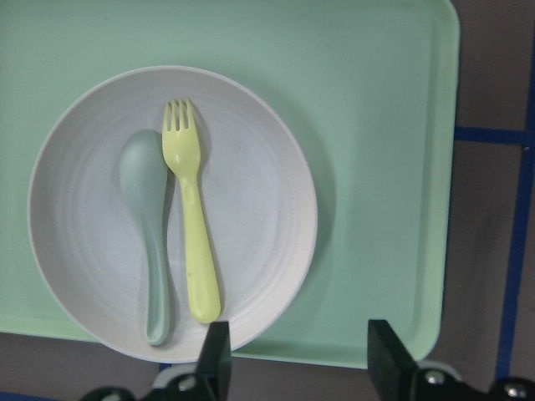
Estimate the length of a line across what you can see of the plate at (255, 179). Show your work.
True span ~ 19.7 cm
Edge pixels: (33, 251), (310, 174)
Apparent span = sqrt((310 - 33)**2 + (251 - 174)**2) = 288 px
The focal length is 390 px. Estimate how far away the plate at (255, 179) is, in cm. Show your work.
Depth = focal length * true span / apparent span = 390 * 19.7 / 288 = 26.7 cm
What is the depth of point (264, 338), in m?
0.282
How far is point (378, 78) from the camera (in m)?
0.269
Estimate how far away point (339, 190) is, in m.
0.274
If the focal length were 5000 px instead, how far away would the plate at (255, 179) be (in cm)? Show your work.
Depth = focal length * true span / apparent span = 5000 * 19.7 / 288 = 342.0 cm
